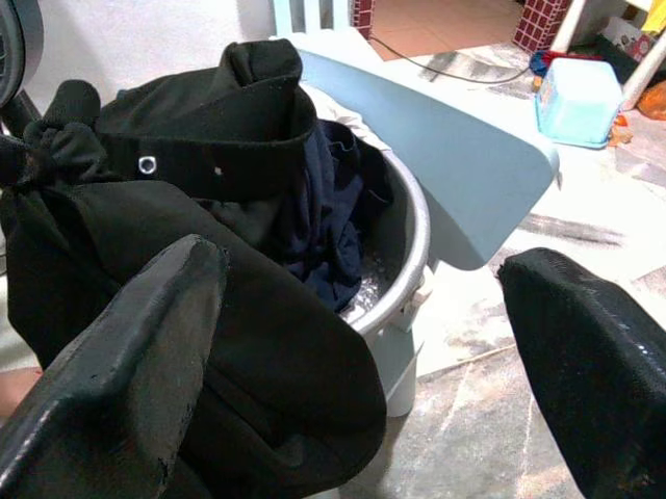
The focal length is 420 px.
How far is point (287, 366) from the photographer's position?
0.272 meters

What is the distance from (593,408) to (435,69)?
1.708 meters

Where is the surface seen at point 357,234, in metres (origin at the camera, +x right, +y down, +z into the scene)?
(0.029, -0.017, 0.461)

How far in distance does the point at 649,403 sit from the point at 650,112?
177.1cm

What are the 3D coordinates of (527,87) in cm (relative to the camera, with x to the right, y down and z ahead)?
(71.4, -58.9, 151.6)

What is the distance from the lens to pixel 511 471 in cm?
74.6

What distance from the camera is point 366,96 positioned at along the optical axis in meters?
0.452

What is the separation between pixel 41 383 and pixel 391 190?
396 millimetres

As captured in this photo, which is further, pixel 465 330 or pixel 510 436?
pixel 465 330

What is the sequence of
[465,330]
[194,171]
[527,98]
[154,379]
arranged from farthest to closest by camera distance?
[527,98] > [465,330] > [194,171] > [154,379]

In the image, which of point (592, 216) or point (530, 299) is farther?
point (592, 216)

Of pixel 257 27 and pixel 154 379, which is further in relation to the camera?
pixel 257 27

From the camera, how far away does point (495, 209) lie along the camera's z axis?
426mm

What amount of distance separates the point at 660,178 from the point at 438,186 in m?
1.159

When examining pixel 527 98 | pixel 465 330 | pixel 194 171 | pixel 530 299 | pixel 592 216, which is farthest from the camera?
pixel 527 98

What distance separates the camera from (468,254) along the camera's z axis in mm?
472

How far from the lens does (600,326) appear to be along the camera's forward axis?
0.067 m

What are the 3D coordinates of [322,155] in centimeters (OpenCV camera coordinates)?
(-0.8, -8.9, 39.6)

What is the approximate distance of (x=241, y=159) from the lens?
1.007ft

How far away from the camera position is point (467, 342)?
90.1cm

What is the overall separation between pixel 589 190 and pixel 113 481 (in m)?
1.383

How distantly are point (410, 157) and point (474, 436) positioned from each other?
58.4 centimetres

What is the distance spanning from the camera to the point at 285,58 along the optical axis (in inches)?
14.89
